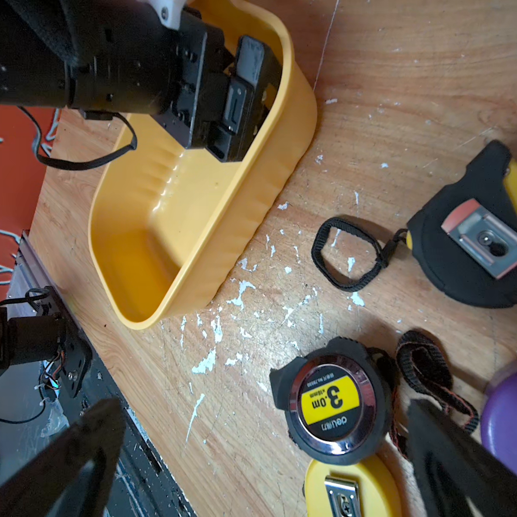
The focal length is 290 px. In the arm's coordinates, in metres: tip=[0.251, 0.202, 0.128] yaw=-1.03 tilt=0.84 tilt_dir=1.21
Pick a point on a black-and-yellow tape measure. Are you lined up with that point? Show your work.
Black-and-yellow tape measure: pixel (491, 233)
Going straight down, the gripper lands at: (354, 370)
Offset right in the image: about 0.067 m
Offset up in the image: about 0.065 m
Image right, in the arm's axes = (cos(yaw), sin(yaw)) = (cos(-1.03), sin(-1.03)) = (0.515, -0.857)
Image up, in the arm's axes = (-sin(yaw), cos(yaw)) = (0.857, 0.515)
Move = offset right * image right + offset up * image up = 0.067 * (0.515, -0.857) + 0.065 * (0.857, 0.515) = (0.090, -0.024) m
Goal = tip + move = (0.251, 0.202) + (0.090, -0.024) = (0.341, 0.178) m
Length of the move = sqrt(0.090^2 + (-0.024)^2) = 0.093 m
Lined up (within 0.02 m)? 0.093 >= 0.02, so no
